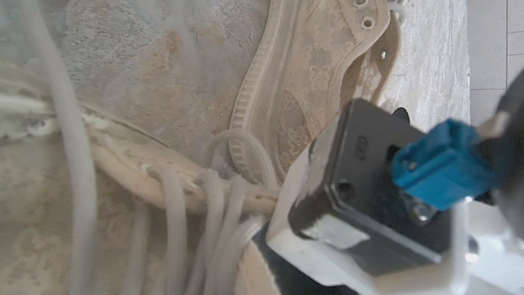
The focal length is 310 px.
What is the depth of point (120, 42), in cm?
16.8
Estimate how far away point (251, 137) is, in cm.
18.9
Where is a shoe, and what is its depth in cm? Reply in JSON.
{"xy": [326, 51], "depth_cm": 18.5}
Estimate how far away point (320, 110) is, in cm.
17.8
